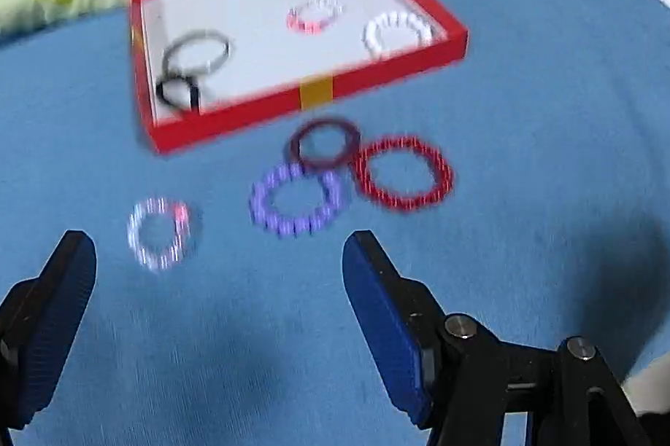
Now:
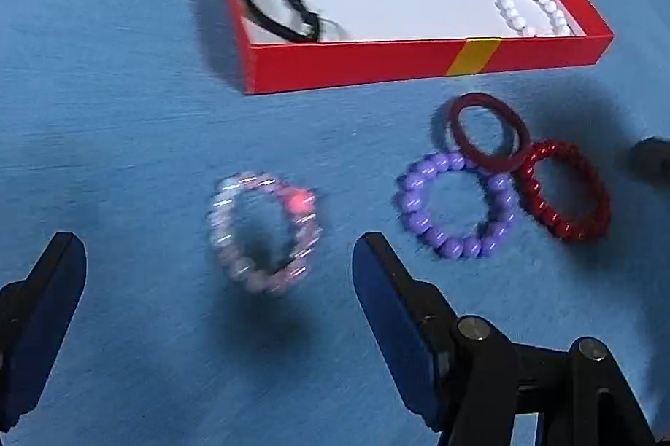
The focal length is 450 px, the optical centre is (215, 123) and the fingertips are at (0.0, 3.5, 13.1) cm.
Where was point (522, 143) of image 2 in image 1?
[354, 144]
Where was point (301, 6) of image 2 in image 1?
[196, 88]
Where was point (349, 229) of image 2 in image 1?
[214, 227]
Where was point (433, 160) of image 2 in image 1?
[277, 171]
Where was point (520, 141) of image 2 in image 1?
[353, 143]
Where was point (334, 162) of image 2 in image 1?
[210, 186]
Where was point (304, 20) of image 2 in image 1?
[192, 100]
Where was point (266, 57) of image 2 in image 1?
[157, 129]
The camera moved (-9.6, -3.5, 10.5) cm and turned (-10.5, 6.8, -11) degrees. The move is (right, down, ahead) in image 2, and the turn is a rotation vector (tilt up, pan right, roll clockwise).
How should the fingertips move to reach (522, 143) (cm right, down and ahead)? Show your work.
In image 1: (354, 144)
Lens distortion: too large to triangulate
Depth by eye: about 18.7 cm
Right of the camera: about 15.4 cm
Down from the camera: about 1.0 cm
Offset = (right, down, depth) - fingertips = (15.4, 1.0, 18.7) - (0.0, 3.5, 13.1) = (15.4, -2.5, 5.6) cm
Between the fingers? no
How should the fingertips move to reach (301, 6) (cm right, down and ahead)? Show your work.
In image 1: (196, 88)
Lens distortion: small
Corrected for the turn = (196, 88) rotated by (10.5, -6.8, 11) degrees = (156, -6)
Shift in x = 156 - 301 = -145 px
Pixels from centre = 156 - 215 = -59 px
Depth = (focal length * move right - pixels from centre * move ahead) / shift = (450 * (-9.6) - (-59) * 10.5) / (-145) = (-4320 - (-619.5)) / (-145) = -3700.5 / (-145) = 25.5 cm
Right of the camera: about 5.1 cm
Down from the camera: about -6.9 cm
Offset = (right, down, depth) - fingertips = (5.1, -6.9, 25.5) - (0.0, 3.5, 13.1) = (5.1, -10.4, 12.4) cm
Between the fingers? no
